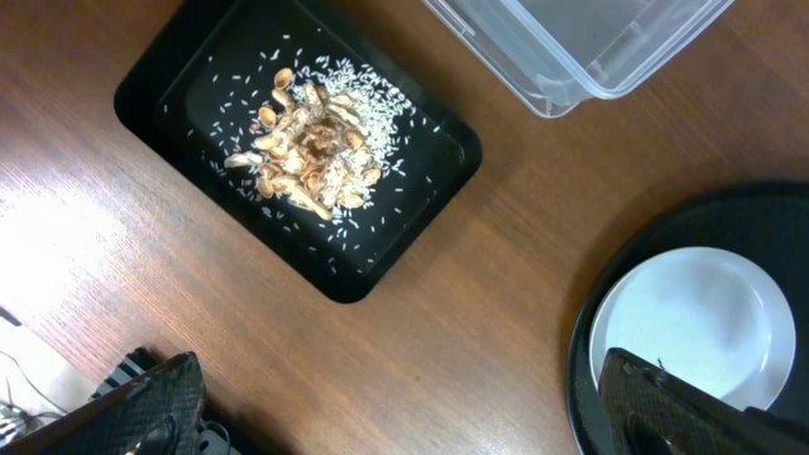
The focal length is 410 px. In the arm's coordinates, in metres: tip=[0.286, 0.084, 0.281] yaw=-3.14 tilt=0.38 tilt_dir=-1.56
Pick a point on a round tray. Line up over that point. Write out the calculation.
Round tray: pixel (748, 220)
Where the gripper would land: (405, 241)
Error right in the image ≈ 0.319 m
Error up in the image ≈ 0.024 m
Image right, in the arm's axes = (cos(yaw), sin(yaw)) = (cos(-3.14), sin(-3.14)) = (-1.000, -0.002)
Image up, in the arm's axes = (-sin(yaw), cos(yaw)) = (0.002, -1.000)
Move = error right × image right + error up × image up = 0.319 × (-1.000, -0.002) + 0.024 × (0.002, -1.000) = (-0.319, -0.025) m
Target = tip + move = (0.286, 0.084) + (-0.319, -0.025) = (-0.033, 0.059) m
Length of the move = √((-0.319)² + (-0.025)²) = 0.320 m
Lined up already (within 0.02 m)? 0.320 ≥ 0.02, so no
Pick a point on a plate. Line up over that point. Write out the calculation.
Plate: pixel (695, 311)
Where the gripper would land: (405, 241)
Error right in the image ≈ 0.276 m
Error up in the image ≈ -0.062 m
Image right, in the arm's axes = (cos(yaw), sin(yaw)) = (cos(-3.14), sin(-3.14)) = (-1.000, -0.002)
Image up, in the arm's axes = (-sin(yaw), cos(yaw)) = (0.002, -1.000)
Move = error right × image right + error up × image up = 0.276 × (-1.000, -0.002) + (-0.062) × (0.002, -1.000) = (-0.276, 0.061) m
Target = tip + move = (0.286, 0.084) + (-0.276, 0.061) = (0.010, 0.145) m
Length of the move = √((-0.276)² + 0.061²) = 0.283 m
Lined up already (within 0.02 m)? 0.283 ≥ 0.02, so no
